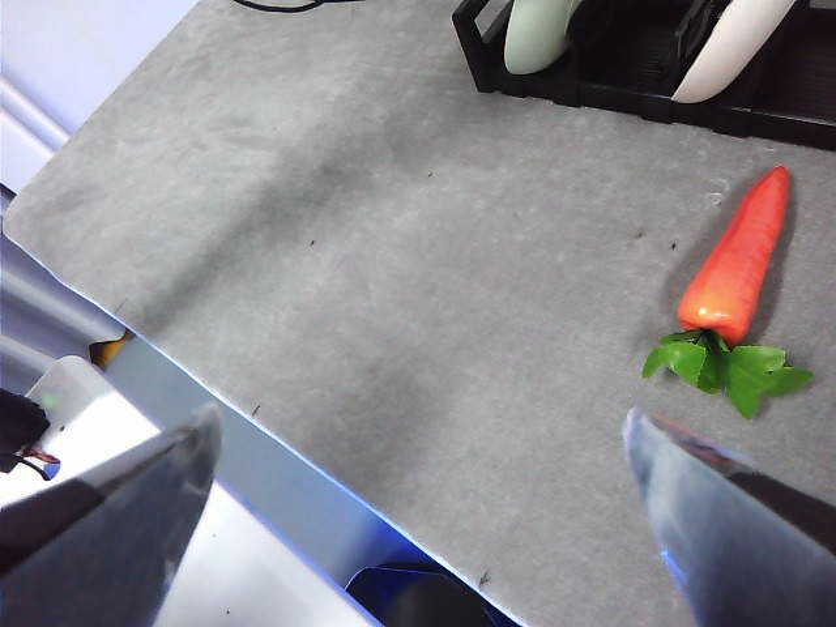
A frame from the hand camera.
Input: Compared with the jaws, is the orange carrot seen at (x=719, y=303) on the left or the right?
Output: right
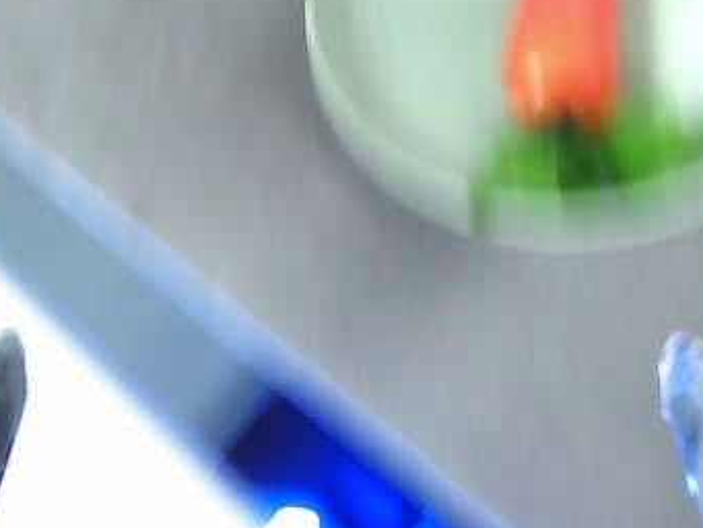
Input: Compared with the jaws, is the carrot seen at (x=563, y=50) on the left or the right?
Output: right
